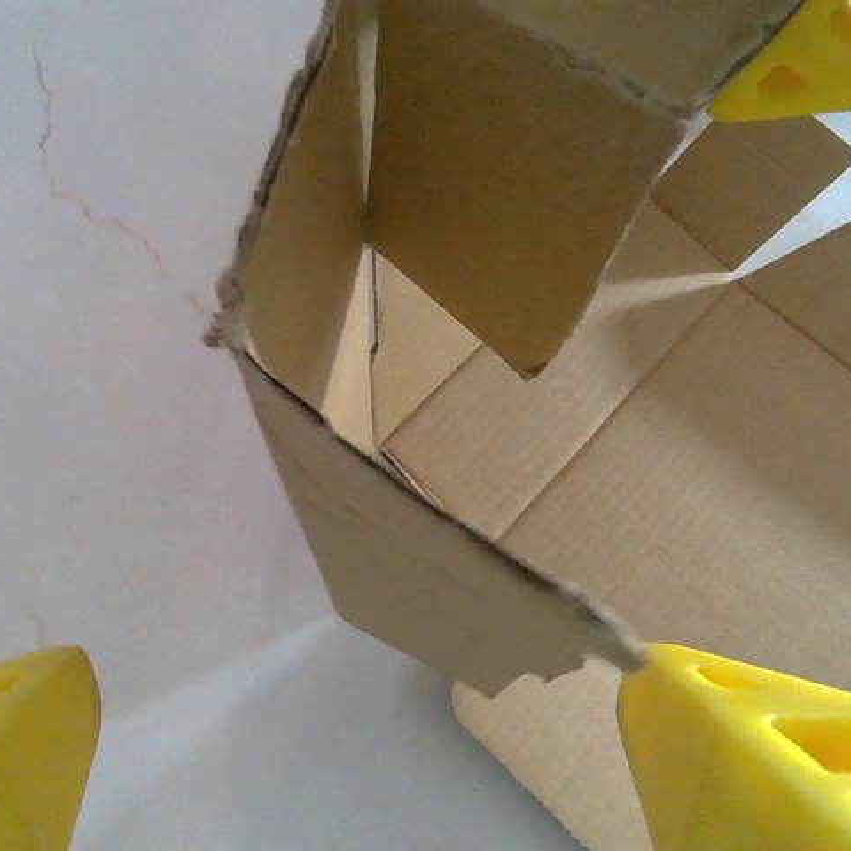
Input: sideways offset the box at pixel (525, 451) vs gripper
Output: right 0.059 meters
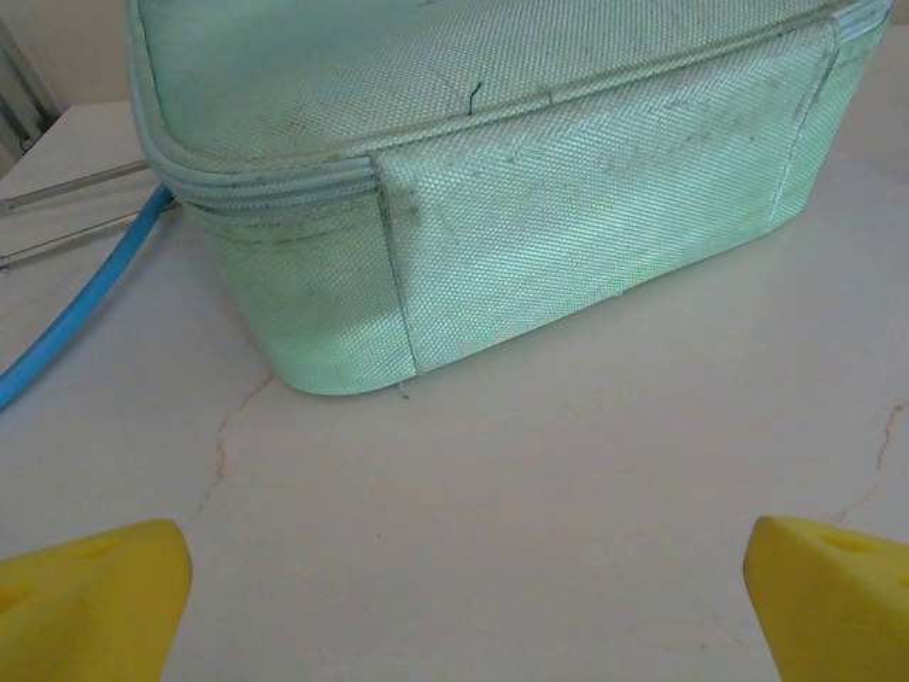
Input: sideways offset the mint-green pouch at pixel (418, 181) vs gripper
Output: left 0.012 meters
